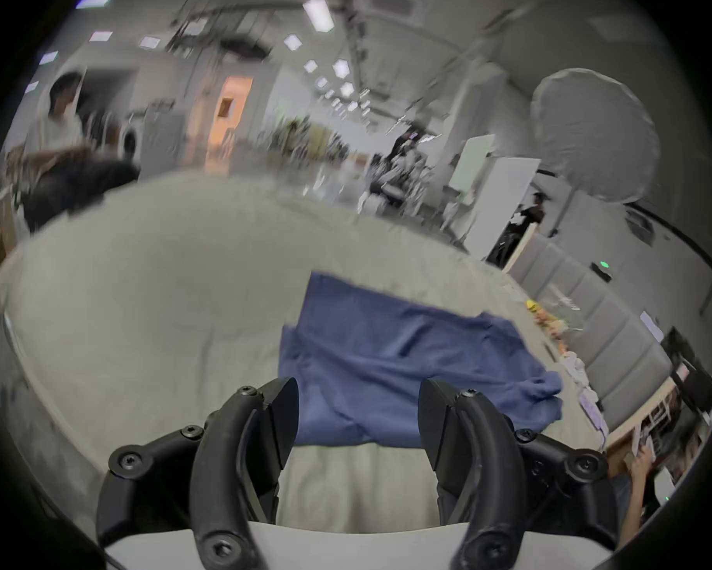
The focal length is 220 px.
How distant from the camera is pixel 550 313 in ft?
2.223

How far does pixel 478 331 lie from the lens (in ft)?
1.610

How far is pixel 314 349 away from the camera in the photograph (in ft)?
0.978

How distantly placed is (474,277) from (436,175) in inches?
206.73

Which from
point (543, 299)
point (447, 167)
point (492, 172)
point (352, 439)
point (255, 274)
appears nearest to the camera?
point (352, 439)

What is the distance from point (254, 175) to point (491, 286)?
120.44 inches

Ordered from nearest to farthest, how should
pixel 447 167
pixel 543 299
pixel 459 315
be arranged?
pixel 459 315 < pixel 543 299 < pixel 447 167

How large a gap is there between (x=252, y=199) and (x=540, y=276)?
1393 millimetres

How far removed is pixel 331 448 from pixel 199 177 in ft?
3.153

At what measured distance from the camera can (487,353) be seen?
0.449 m

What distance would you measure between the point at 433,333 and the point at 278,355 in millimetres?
307

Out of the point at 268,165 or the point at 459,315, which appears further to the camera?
the point at 268,165

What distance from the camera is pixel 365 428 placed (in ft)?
0.736

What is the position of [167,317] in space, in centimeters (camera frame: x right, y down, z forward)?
(-25.9, 4.5, 23.1)

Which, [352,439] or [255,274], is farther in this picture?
[255,274]

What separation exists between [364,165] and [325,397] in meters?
6.868

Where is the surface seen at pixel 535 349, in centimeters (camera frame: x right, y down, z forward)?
(62.7, 22.7, 58.6)

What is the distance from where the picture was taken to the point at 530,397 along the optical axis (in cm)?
37.2

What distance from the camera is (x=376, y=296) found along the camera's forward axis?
0.453m

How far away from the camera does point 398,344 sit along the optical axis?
35.7 cm

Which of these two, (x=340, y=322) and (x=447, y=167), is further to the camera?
(x=447, y=167)

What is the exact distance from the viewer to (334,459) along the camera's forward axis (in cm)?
18.9

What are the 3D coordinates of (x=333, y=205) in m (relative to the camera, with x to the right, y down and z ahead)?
(-0.096, -0.340, 0.902)
